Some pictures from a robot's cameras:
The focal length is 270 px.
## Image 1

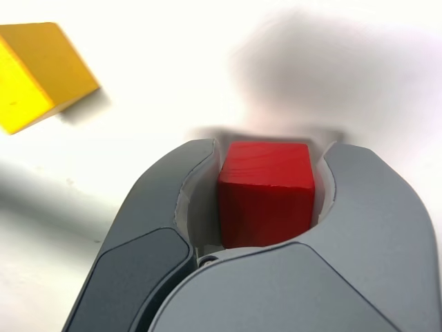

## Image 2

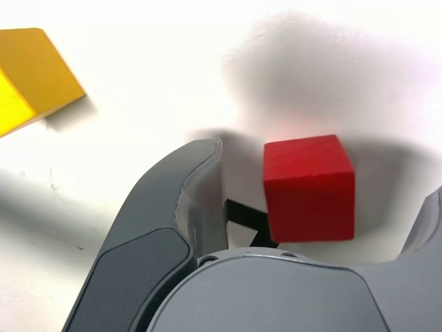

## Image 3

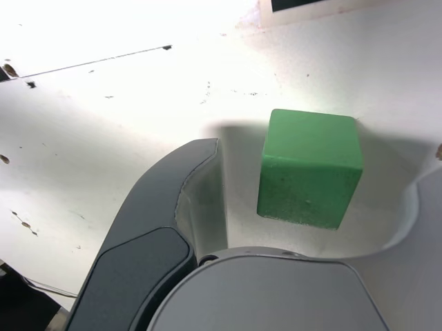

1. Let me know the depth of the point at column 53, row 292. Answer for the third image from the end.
31.1 cm
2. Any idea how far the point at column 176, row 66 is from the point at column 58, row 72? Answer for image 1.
6.1 cm
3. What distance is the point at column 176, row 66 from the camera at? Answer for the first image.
14.9 cm
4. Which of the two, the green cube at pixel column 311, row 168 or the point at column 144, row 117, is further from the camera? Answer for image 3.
the point at column 144, row 117
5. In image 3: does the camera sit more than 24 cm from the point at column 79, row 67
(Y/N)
N
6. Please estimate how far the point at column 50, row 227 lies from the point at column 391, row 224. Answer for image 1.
27.3 cm
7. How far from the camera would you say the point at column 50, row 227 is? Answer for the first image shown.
24.7 cm
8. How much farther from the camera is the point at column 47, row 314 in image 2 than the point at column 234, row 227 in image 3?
10.3 cm
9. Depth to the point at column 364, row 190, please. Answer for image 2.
16.1 cm
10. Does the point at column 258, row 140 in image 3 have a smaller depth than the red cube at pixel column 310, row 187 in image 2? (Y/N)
N
